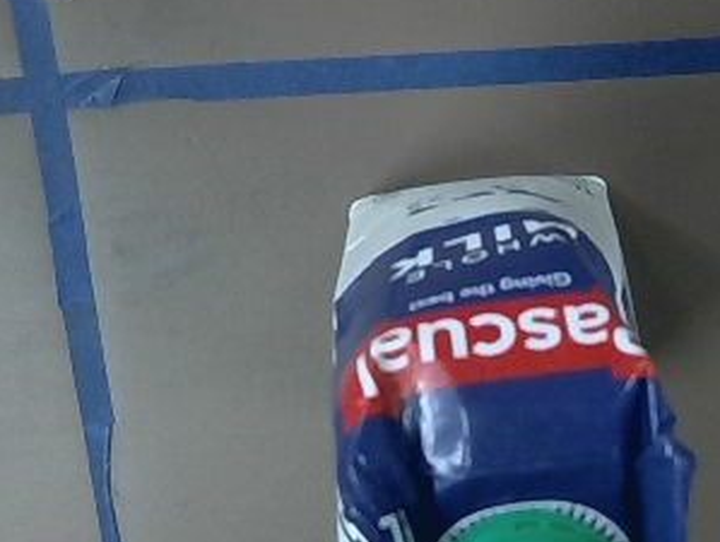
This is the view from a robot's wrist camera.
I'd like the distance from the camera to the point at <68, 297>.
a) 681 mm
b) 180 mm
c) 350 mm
c
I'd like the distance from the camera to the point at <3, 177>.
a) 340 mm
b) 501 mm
a
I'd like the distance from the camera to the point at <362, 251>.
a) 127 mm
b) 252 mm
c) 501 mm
b
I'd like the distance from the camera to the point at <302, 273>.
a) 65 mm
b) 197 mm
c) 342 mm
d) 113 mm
c
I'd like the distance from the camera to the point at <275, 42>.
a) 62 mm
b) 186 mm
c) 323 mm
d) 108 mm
c
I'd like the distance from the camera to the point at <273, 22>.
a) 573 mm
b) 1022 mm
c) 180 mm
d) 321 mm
d
